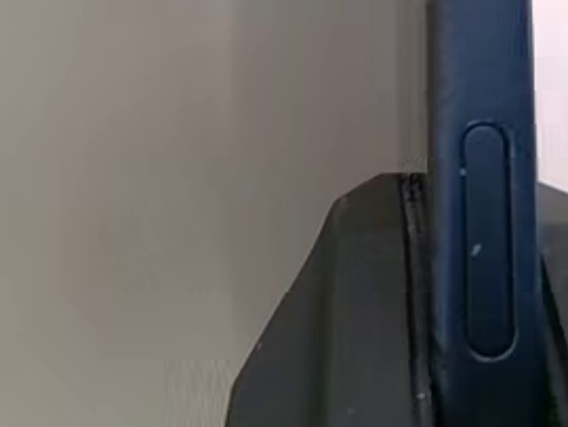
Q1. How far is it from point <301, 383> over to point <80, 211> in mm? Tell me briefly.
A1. It's about 53 mm.

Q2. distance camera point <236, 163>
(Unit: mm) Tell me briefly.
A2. 122 mm.

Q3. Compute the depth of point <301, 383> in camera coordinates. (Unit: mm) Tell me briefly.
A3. The camera is 66 mm from point <301, 383>.

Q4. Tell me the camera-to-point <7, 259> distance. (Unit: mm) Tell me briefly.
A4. 104 mm from the camera.

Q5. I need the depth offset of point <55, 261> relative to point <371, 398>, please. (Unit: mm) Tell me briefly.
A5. Point <55, 261> is 46 mm farther back.

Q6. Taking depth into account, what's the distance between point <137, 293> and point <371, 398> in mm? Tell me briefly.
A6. 57 mm

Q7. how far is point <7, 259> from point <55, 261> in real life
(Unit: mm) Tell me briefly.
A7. Straight line: 6 mm.

